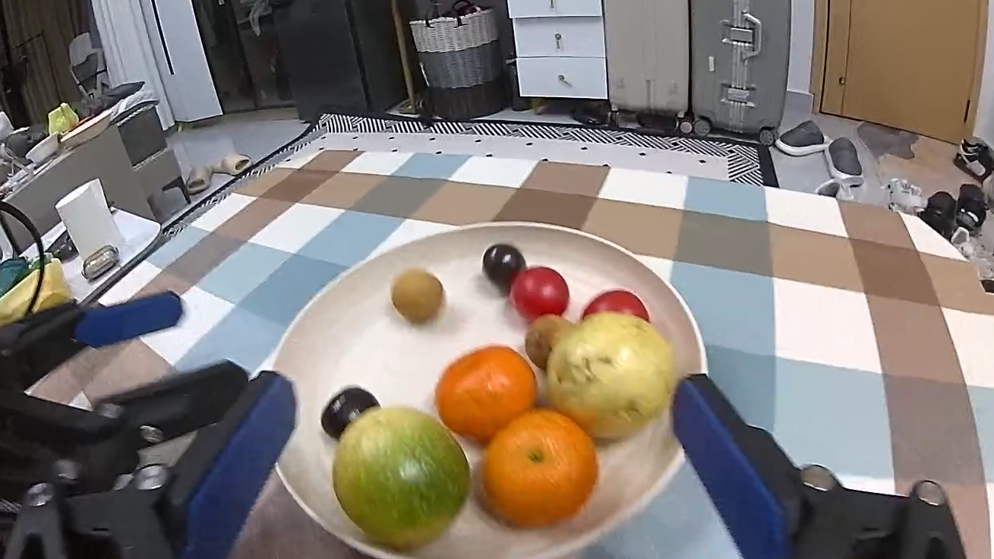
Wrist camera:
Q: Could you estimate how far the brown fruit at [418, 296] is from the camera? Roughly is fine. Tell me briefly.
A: About 24 cm.
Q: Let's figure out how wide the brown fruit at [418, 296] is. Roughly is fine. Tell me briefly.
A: 3 cm or so.
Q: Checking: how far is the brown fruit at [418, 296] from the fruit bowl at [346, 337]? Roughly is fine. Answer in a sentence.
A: My estimate is 5 cm.
